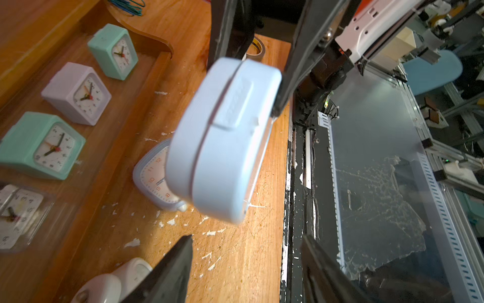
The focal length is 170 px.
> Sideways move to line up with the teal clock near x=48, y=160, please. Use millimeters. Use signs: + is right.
-231
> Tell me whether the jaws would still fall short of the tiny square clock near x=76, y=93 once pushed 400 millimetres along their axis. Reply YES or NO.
NO
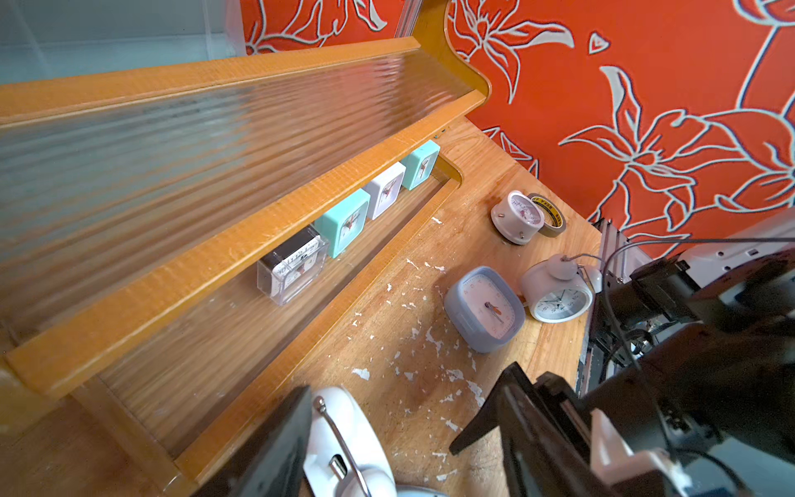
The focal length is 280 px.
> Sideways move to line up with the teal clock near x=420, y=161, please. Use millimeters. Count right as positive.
28
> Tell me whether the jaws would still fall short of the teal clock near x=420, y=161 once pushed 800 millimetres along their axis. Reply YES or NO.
NO
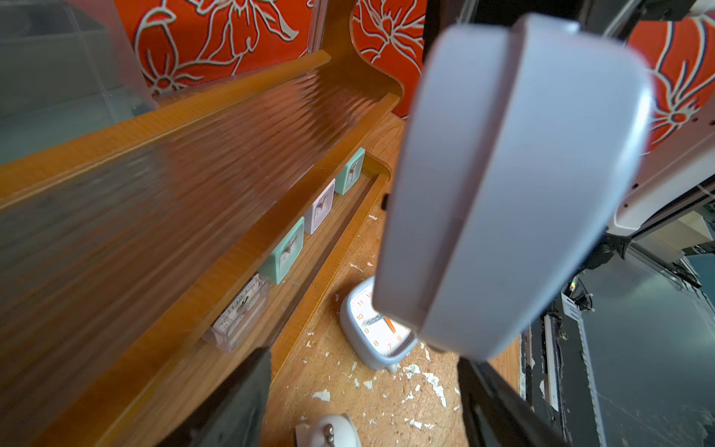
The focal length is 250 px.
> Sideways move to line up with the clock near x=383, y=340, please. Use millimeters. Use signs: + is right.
26
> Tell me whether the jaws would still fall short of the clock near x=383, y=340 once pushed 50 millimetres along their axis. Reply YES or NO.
YES
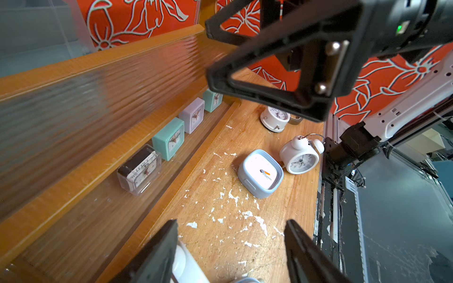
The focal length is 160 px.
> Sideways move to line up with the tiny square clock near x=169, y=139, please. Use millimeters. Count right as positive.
-105
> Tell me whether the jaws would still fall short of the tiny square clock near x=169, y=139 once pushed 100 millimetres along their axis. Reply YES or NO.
YES
